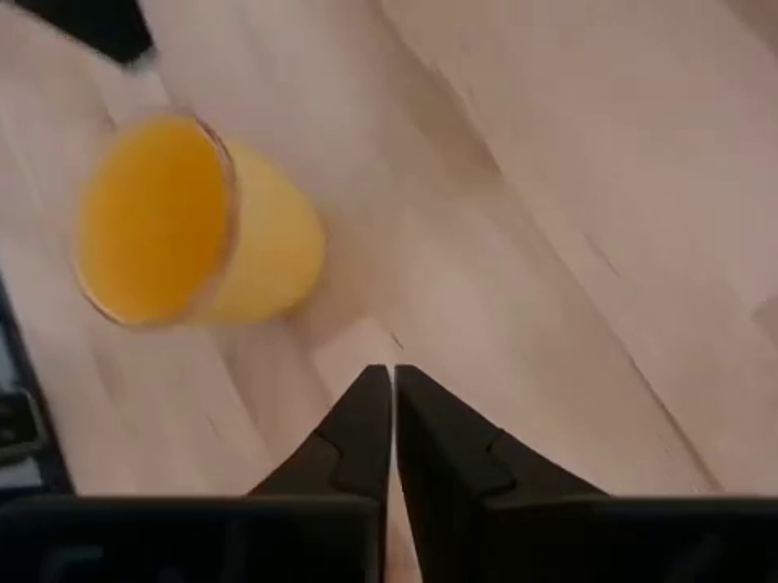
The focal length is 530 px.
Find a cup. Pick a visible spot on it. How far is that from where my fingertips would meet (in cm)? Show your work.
Where the fingertips would meet: pixel (400, 385), depth ~ 10.9 cm
Cup: pixel (198, 245), depth ~ 23.7 cm
Forward = object depth - fingertip depth = 23.7 - 10.9 = 12.8 cm
Right of the fingertips ~ -7.9 cm
Down from the fingertips ~ -4.2 cm
Straight-line distance = sqrt(forward**2 + right**2 + down**2) = sqrt(12.8**2 + (-7.9)**2 + (-4.2)**2) = 15.6 cm
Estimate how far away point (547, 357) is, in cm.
23.9
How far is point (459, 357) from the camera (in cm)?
25.5
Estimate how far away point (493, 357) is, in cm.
24.8
